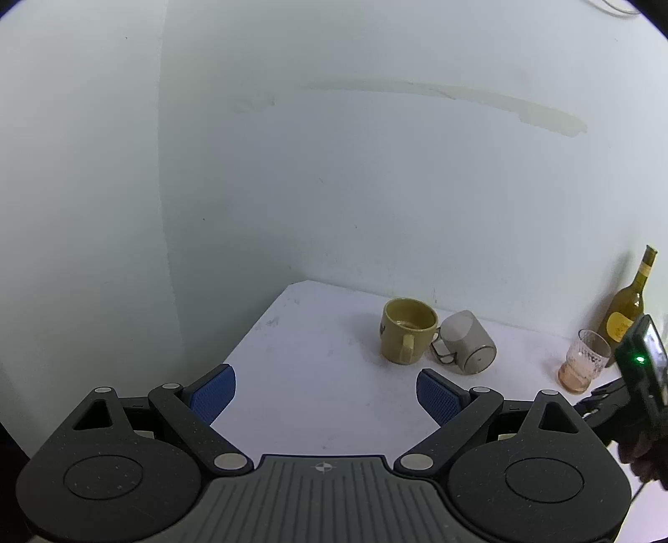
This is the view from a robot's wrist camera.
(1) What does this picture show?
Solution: A dark gripper with two blue pads reaches over a white table holding two mugs, a drinking glass and a bottle, with a pale wall behind and another dark device at the right edge.
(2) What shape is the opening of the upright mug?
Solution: Round
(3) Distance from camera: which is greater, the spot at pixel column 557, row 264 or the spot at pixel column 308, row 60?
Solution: The spot at pixel column 557, row 264.
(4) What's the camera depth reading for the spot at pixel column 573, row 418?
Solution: 67 mm.
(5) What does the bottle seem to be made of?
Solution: It seems to be made of glass.
